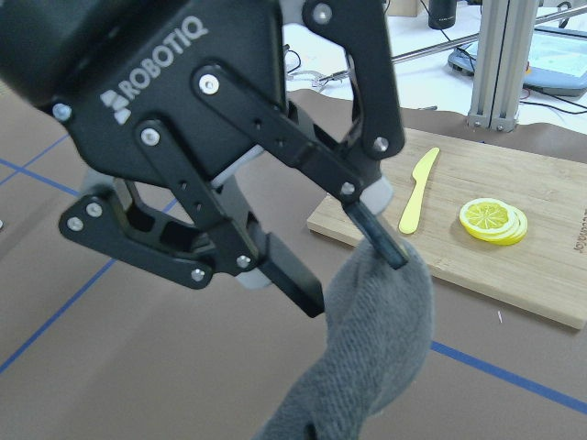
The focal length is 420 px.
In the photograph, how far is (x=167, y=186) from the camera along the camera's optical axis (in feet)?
0.462

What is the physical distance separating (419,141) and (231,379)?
43.2 centimetres

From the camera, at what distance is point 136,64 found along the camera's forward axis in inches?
4.83

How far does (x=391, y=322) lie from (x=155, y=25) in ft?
0.444

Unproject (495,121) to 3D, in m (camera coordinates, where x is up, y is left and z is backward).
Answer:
(0.146, -0.301, -0.635)

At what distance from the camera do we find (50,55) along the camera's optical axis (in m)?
0.113

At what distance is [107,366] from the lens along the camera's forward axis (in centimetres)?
49.4

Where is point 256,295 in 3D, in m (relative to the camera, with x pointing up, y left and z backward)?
(-0.095, 0.047, -0.520)

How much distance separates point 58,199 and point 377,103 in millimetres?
762

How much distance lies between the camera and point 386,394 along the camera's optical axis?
167mm

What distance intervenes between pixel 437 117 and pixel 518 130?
0.124 m

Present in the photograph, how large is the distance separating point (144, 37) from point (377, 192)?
0.291 ft

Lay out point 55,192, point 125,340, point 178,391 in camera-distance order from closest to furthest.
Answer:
point 178,391 → point 125,340 → point 55,192

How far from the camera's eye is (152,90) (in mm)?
127

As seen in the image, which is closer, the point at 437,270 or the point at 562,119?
the point at 437,270

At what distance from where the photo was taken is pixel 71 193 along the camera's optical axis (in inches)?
29.67

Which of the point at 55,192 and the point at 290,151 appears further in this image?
the point at 55,192

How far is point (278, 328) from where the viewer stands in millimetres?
483

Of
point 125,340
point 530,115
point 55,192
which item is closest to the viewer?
point 125,340

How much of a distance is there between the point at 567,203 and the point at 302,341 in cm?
35.7

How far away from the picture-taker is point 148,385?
0.467m

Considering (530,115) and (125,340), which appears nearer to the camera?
(125,340)

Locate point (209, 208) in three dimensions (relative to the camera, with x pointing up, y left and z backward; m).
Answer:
(0.003, 0.029, -0.145)
